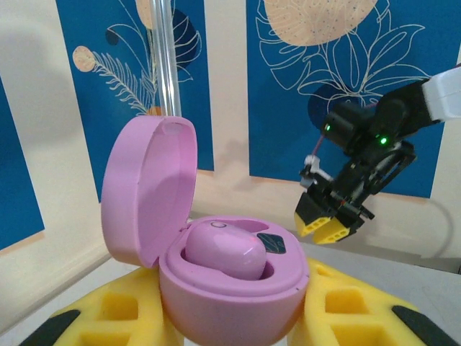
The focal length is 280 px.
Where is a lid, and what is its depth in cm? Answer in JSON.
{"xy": [148, 190], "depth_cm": 8.2}
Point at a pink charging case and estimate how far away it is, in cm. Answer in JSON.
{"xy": [234, 305], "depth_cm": 5.7}
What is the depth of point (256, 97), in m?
0.705
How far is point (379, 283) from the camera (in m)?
0.538
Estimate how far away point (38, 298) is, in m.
0.542
